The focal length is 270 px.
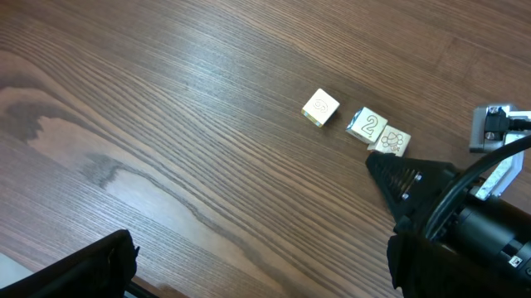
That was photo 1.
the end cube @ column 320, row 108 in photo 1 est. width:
2.9 centimeters
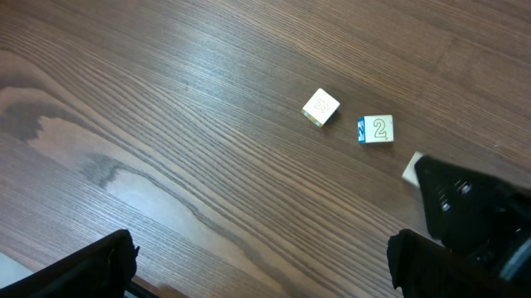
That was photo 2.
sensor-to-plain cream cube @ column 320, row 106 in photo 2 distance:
29.6 centimeters
